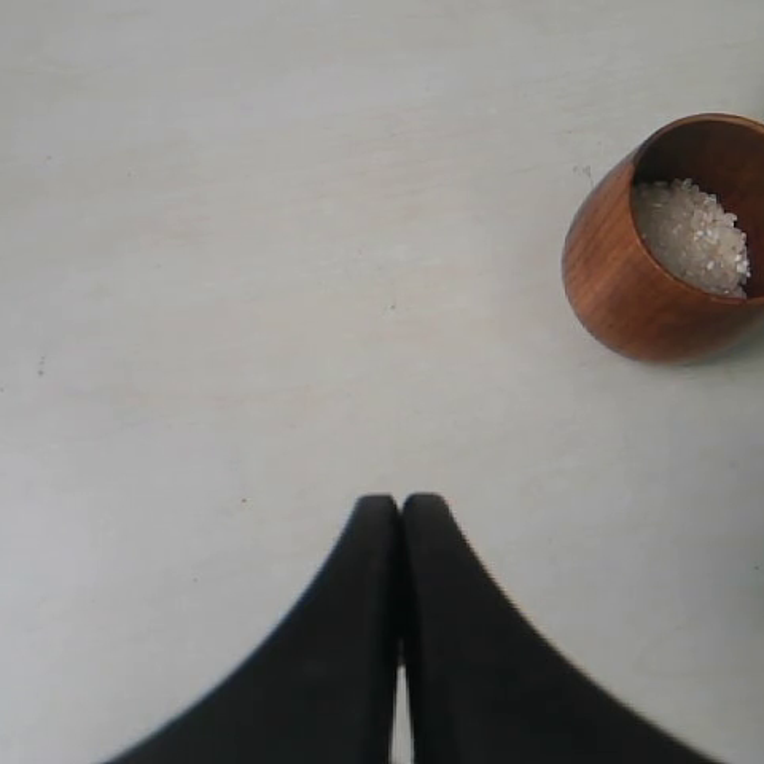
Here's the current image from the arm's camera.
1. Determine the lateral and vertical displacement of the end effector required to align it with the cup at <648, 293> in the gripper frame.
Roughly 80 millimetres to the right and 0 millimetres up.
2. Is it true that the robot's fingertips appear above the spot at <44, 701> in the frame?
Yes.
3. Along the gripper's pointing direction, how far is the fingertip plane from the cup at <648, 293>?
Around 138 millimetres to go.
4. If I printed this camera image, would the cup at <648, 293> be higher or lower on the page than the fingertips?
In the camera image, the cup at <648, 293> appears higher than the fingertips.
